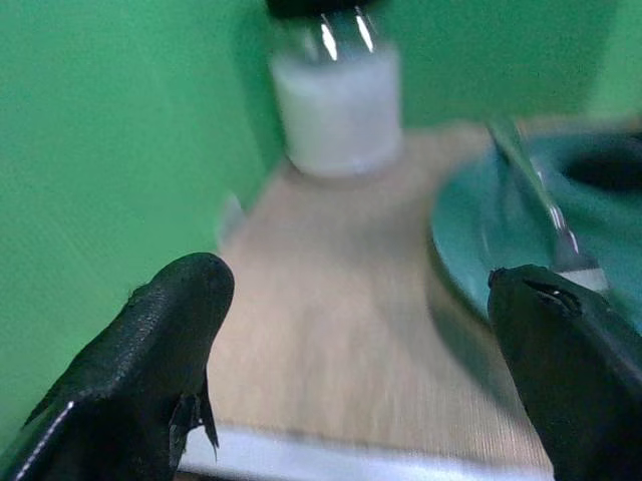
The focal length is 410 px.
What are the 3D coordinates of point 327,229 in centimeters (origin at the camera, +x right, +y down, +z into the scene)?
(0.2, -0.8, 31.1)

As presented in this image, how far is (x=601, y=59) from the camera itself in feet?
1.118

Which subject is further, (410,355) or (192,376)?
(410,355)

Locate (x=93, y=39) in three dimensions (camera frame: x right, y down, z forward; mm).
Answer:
(-117, -102, 205)

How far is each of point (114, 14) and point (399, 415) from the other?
0.834ft

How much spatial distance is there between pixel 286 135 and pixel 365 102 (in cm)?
7.4

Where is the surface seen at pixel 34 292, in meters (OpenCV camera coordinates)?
(-0.133, 0.024, 0.186)

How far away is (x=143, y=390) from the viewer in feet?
0.203

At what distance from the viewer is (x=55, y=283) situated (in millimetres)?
195

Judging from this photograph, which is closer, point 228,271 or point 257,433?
point 228,271

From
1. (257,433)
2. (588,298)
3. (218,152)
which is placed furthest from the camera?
(218,152)

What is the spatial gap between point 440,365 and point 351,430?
0.057 metres

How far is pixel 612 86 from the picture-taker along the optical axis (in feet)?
1.159

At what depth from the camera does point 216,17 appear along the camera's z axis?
0.292 metres

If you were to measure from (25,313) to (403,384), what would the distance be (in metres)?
0.183

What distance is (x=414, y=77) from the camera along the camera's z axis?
0.379 m

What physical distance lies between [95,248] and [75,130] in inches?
2.35

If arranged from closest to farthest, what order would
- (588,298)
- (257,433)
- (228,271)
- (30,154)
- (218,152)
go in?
(588,298)
(228,271)
(30,154)
(257,433)
(218,152)

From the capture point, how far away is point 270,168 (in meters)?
0.375

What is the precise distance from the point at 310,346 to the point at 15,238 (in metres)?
0.153

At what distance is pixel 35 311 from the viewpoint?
7.38 inches

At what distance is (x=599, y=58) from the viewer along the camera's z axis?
341 millimetres

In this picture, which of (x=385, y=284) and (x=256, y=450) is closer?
(x=256, y=450)
